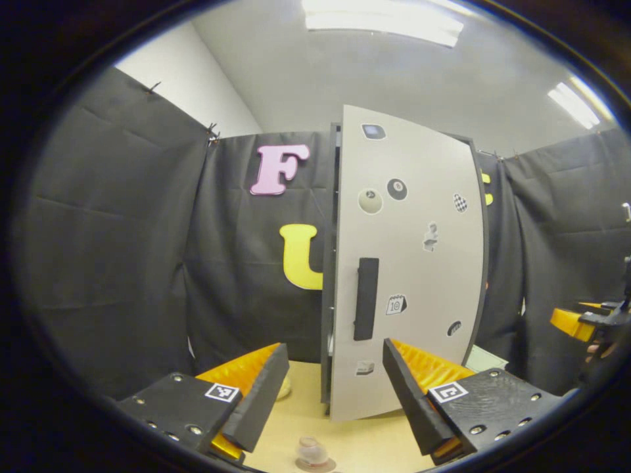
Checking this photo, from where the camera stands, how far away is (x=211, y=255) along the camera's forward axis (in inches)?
36.09

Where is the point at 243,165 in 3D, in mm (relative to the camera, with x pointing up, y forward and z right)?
(424, 1018, -390)

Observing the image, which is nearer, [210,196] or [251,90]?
[210,196]

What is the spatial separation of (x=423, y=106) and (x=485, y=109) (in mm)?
714

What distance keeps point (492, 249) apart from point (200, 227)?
4.969ft

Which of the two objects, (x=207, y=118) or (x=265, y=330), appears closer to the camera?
(x=265, y=330)

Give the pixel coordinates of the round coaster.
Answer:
[315,471]

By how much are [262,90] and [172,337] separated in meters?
2.608

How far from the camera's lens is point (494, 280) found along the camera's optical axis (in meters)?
0.779

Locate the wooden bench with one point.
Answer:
[362, 443]

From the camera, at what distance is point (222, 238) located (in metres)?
0.935

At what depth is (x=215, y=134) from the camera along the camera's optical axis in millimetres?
1113

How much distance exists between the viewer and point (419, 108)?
1626mm

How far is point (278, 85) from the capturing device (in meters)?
1.691

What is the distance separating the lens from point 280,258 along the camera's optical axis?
2.944 ft

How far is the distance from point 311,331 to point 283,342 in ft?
0.500

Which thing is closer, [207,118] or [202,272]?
[202,272]

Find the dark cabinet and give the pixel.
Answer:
[330,263]

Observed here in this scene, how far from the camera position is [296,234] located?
902 millimetres

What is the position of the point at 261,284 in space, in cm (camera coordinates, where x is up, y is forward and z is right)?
(-23.7, 87.6, -24.0)
